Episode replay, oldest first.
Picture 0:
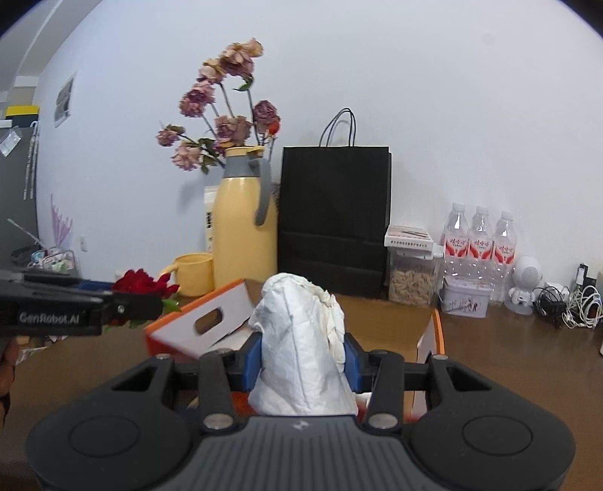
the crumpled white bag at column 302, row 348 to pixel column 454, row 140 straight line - 66.1 cm
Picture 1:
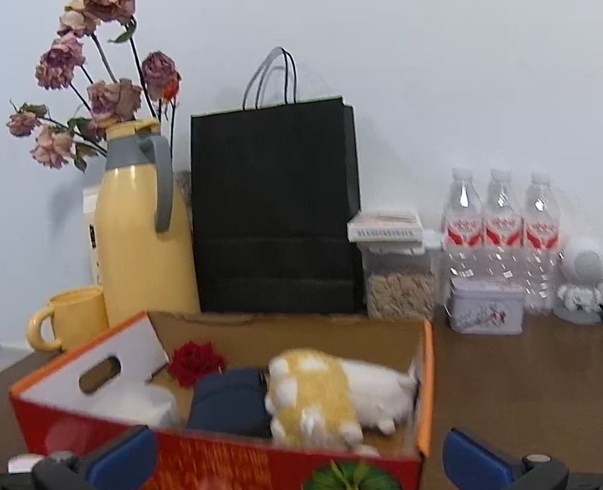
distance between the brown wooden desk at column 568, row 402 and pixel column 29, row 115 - 91.8 cm
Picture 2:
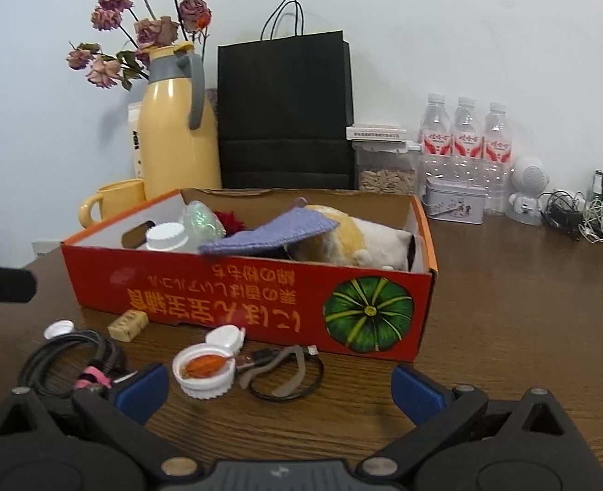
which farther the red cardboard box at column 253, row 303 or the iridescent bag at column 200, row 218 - the iridescent bag
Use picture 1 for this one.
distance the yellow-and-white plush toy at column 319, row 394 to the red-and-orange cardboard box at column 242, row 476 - 7.5 cm
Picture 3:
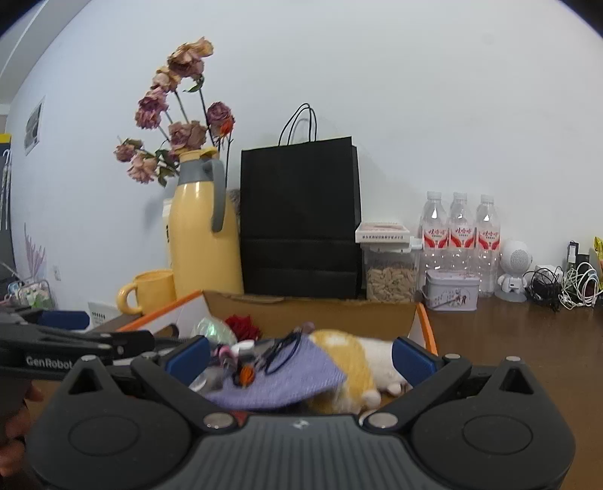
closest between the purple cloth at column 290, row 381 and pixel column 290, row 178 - the purple cloth at column 290, row 381
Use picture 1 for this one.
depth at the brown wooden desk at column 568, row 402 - 36.5 cm
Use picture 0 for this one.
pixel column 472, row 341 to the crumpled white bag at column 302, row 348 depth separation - 30.4 cm
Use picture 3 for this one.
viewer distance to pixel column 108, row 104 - 78.6 cm
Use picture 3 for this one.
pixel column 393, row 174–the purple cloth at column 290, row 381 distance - 54.0 cm
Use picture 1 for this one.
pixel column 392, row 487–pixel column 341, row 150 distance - 47.0 cm
